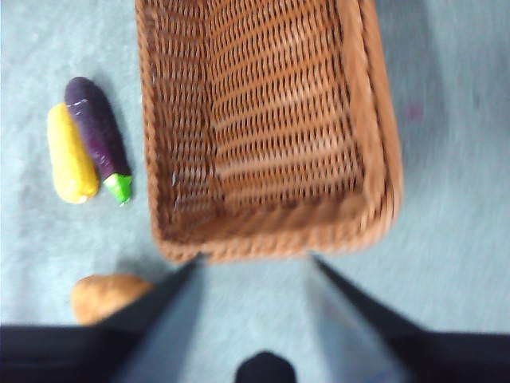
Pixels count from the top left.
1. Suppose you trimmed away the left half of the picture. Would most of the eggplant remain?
no
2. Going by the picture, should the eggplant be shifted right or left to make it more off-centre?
left
